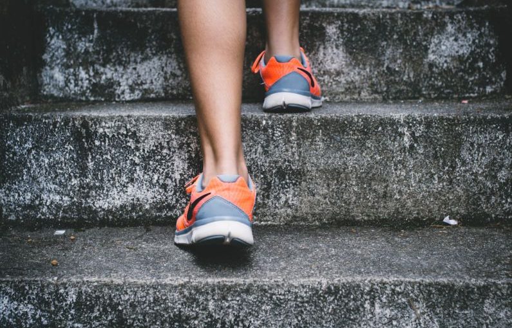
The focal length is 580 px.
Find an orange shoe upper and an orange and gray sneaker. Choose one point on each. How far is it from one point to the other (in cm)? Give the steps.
Orange shoe upper: pixel (219, 190), depth ≈ 72.9 cm
Orange and gray sneaker: pixel (218, 212), depth ≈ 71.2 cm
Offset in the image plane ≈ 2.6 cm
Depth offset = 72.9 − 71.2 = 1.7 cm
Distance = √(offset in the image plane² + depth offset²) = √(2.6² + 1.7²) = 3.1 cm
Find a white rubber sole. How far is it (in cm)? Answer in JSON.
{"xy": [218, 234], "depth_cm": 70.6}
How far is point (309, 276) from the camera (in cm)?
70.5
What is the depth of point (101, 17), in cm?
99.5
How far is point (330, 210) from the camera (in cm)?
86.1
